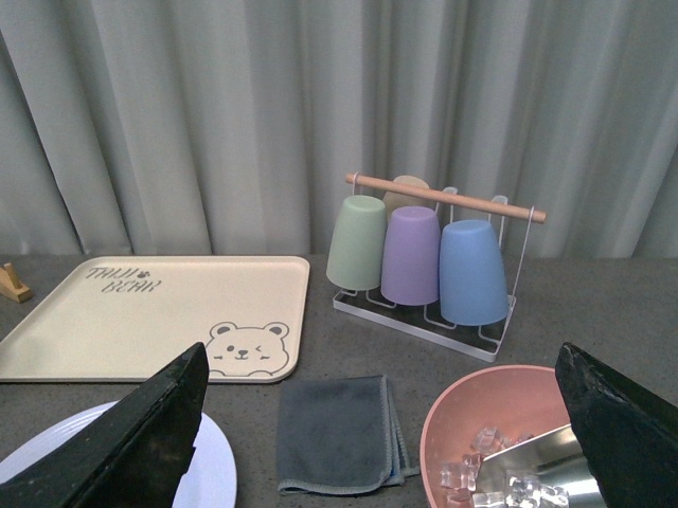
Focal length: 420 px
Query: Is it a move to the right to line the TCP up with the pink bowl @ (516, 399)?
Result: Yes
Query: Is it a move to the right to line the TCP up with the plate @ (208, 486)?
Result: No
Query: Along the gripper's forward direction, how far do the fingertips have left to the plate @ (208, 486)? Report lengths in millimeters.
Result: 137mm
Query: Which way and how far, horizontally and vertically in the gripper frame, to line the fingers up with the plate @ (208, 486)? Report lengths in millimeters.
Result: 121mm to the left; 278mm down
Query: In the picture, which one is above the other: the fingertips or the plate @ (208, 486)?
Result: The fingertips
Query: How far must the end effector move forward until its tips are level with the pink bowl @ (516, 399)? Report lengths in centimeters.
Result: 18.9cm
